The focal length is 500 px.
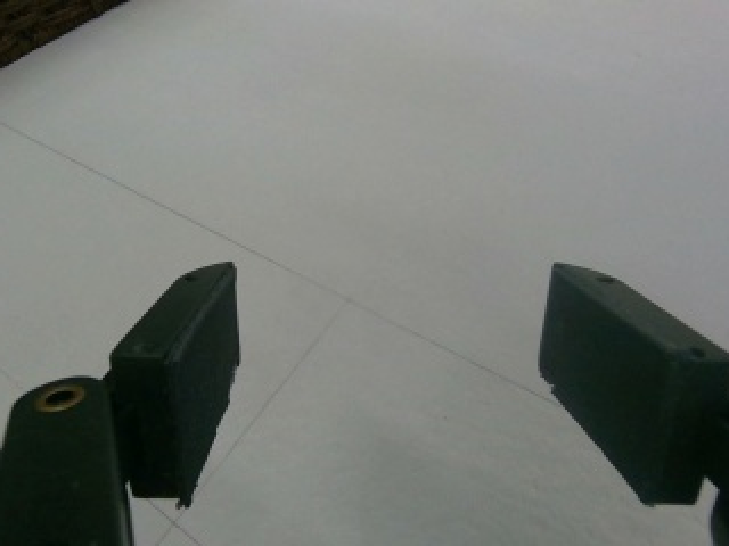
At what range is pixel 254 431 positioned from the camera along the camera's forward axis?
0.518 feet

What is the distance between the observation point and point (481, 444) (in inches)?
5.97

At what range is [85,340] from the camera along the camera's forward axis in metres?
0.182

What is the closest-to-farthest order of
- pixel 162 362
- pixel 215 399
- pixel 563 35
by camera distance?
pixel 162 362 → pixel 215 399 → pixel 563 35

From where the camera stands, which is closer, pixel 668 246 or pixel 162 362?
pixel 162 362

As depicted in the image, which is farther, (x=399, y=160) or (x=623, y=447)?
(x=399, y=160)

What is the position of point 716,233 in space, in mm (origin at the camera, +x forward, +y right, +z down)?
(195, 135, -15)

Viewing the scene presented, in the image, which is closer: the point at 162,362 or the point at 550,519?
the point at 162,362

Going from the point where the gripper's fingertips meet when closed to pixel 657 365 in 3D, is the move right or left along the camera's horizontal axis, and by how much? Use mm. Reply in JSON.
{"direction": "right", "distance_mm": 37}

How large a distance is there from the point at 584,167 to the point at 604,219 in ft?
0.103

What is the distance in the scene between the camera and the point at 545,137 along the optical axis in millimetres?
234

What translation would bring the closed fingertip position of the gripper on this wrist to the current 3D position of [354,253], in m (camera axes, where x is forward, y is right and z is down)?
(0.087, -0.009, -0.016)

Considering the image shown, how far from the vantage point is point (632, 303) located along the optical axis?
84 mm

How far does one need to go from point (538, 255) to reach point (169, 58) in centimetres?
25.2

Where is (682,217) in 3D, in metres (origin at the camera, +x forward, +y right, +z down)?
(0.201, 0.126, -0.022)

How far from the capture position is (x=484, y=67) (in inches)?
10.75

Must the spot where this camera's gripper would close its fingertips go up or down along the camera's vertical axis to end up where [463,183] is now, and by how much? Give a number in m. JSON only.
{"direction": "up", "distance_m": 0.048}

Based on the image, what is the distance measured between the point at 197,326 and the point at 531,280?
14.1 centimetres

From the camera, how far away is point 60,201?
23.0cm

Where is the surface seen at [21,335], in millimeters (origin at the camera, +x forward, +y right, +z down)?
(185, -133, 24)

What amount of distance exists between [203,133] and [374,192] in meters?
0.101

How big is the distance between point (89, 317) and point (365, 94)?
0.174m

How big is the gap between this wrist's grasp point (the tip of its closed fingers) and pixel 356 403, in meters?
0.060

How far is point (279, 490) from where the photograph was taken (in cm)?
14.7

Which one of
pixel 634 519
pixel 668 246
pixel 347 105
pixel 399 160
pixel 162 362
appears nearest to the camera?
pixel 162 362

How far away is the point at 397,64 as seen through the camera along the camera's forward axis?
11.01 inches

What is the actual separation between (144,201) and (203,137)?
0.048 m
